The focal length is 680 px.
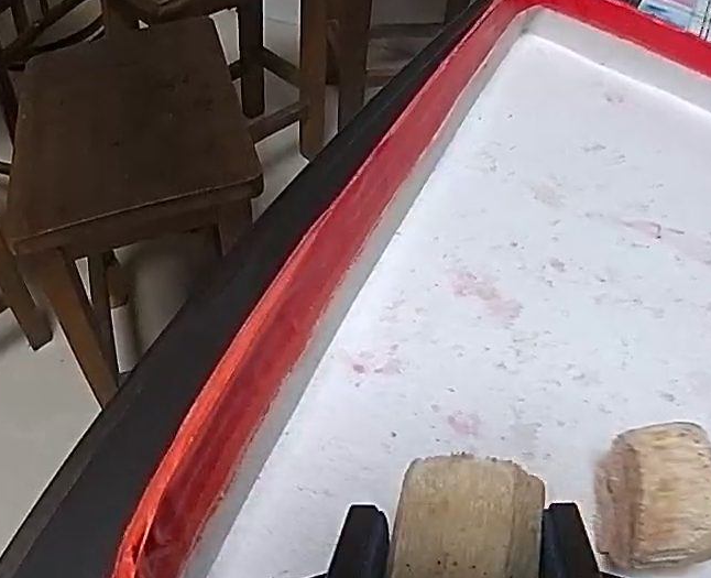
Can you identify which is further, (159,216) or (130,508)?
(159,216)

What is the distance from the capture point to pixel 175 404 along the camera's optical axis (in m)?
0.167

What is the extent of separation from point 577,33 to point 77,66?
709 millimetres

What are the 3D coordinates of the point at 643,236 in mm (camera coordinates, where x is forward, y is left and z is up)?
(208, -93, 19)

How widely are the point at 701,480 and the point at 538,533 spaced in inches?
1.62

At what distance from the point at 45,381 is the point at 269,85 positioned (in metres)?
0.791

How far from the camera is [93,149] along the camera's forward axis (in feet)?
2.244

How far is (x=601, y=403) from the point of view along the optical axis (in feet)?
0.544

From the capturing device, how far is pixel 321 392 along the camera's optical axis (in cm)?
16.5

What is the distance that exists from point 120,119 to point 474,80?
57.8 cm

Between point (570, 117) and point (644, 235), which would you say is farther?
point (570, 117)

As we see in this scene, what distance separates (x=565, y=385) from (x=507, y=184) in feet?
0.256

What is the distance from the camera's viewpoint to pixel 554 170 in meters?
0.225

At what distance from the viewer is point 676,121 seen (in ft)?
0.842

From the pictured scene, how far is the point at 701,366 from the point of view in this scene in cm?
17.5

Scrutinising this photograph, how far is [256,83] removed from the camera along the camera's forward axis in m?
1.409

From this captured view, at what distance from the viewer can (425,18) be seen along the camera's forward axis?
1471 mm

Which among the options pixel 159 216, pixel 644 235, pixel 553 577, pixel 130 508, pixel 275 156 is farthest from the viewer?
pixel 275 156

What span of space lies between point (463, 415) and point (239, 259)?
0.269 feet

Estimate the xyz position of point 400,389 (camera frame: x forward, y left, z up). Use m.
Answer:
(0.167, -0.011, -0.025)

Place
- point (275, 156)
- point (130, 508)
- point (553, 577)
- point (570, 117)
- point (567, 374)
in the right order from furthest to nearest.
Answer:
point (275, 156) → point (570, 117) → point (567, 374) → point (130, 508) → point (553, 577)

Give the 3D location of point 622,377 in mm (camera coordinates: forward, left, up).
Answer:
(172, -72, -23)

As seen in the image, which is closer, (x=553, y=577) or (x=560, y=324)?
(x=553, y=577)
